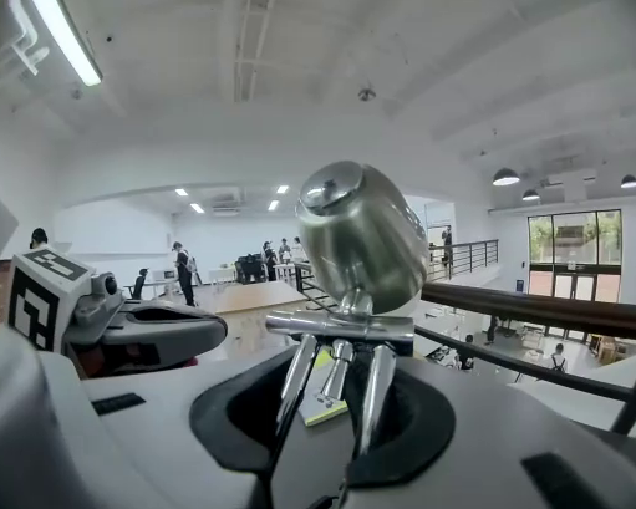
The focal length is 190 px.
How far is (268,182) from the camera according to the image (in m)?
2.618

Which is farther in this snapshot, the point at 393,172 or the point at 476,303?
the point at 393,172

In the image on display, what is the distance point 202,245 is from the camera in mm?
6348

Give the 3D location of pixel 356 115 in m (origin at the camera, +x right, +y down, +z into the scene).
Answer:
(0.689, -2.551, 2.932)

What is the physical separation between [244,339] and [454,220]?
5.711 m

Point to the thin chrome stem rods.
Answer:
(374, 398)

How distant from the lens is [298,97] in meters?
2.477

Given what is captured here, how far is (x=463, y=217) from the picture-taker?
15.324 ft

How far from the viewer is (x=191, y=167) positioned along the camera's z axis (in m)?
2.167

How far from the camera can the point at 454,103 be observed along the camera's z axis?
2.429m

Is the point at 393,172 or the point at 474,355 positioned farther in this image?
the point at 393,172

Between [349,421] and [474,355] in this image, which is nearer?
[349,421]

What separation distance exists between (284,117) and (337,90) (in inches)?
37.02

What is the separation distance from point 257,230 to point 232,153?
4.626 meters

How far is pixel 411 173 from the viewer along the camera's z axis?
143.23 inches

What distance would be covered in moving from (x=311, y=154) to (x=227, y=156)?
4.215ft

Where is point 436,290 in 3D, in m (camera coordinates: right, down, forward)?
(0.502, 0.154, 0.712)

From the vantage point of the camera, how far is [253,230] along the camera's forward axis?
680.4cm
